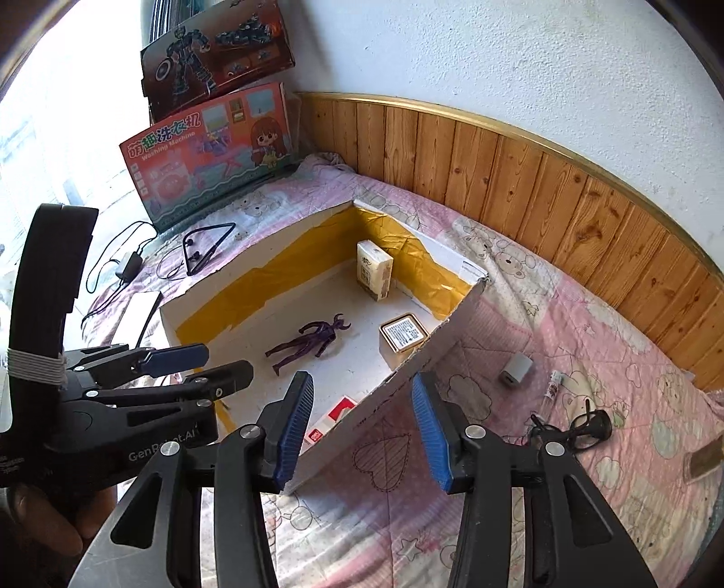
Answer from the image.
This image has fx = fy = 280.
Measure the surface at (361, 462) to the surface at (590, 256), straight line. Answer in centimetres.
52.5 centimetres.

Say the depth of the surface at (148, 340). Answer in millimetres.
362 millimetres.

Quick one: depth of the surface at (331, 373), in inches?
13.3 inches.

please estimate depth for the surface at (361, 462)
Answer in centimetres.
26.7 centimetres.

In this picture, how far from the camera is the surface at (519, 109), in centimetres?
33.9 centimetres.

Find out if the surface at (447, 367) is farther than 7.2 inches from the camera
Yes.

